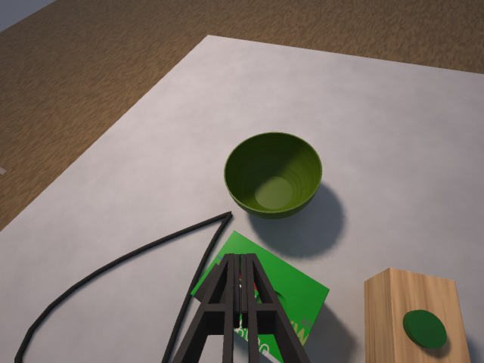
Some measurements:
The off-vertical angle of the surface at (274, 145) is 16 degrees.
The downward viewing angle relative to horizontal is 57 degrees.
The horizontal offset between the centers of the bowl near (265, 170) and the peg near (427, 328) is 15.9 centimetres.
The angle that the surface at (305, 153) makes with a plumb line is 10 degrees.
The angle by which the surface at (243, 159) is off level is 70 degrees.
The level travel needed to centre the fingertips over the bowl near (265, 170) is 11.1 centimetres.
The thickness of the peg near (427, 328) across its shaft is 1.9 centimetres.
